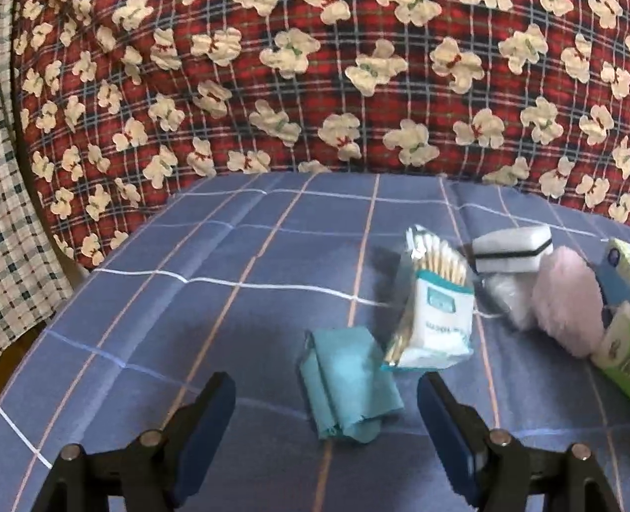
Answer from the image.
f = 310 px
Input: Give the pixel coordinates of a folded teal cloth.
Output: 349,385
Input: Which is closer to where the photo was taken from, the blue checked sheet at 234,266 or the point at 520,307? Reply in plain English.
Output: The nearer one is the point at 520,307.
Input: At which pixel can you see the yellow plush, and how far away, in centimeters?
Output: There isn't a yellow plush in this view.
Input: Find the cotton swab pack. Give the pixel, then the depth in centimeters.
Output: 438,306, 14.3 cm
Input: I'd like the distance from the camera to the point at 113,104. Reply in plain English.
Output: 41.9 cm or so.
